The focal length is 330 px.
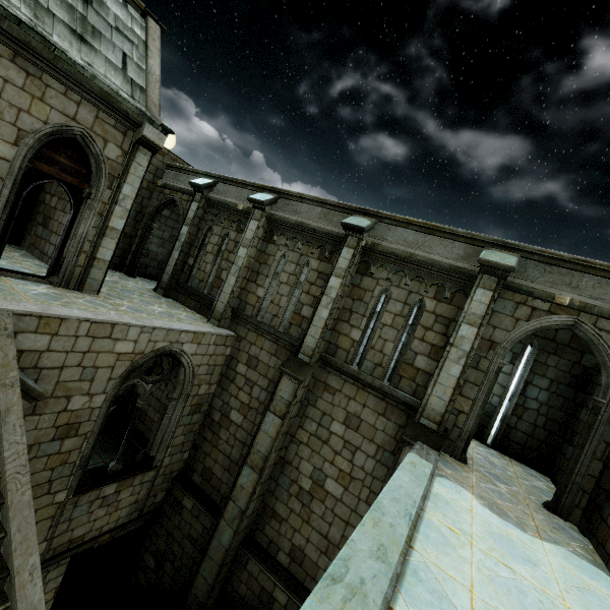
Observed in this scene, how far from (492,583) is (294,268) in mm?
8554

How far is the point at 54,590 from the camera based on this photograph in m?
8.76

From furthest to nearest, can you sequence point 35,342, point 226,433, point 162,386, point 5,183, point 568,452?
point 162,386 → point 226,433 → point 568,452 → point 5,183 → point 35,342

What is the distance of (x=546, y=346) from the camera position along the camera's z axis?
9803 millimetres

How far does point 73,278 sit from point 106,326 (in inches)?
91.6

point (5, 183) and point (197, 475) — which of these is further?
point (197, 475)

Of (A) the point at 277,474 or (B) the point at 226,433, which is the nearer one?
(A) the point at 277,474

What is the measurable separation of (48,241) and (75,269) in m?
3.09

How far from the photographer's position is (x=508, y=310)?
24.8 ft

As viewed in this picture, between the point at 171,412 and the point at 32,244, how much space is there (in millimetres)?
7273

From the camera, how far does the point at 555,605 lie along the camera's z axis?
3823 millimetres

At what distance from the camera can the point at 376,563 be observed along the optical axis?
3193 mm

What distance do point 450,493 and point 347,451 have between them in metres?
3.64

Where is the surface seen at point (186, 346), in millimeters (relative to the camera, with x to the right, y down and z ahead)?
(-3450, 1187, 9523)

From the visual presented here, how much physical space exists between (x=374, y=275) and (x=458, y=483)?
5388 mm

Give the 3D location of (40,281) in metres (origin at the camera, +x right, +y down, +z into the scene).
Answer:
(-6.49, -0.60, 8.00)

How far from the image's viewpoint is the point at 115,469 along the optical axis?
9.26 m

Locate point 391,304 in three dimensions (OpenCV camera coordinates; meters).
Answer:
(2.42, -0.03, 9.05)

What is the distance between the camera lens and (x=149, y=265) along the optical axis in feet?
50.5

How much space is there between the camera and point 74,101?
7.23 m

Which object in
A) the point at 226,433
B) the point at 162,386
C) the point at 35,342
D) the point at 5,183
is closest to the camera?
the point at 35,342

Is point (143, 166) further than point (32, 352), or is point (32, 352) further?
point (143, 166)

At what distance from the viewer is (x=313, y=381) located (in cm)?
970
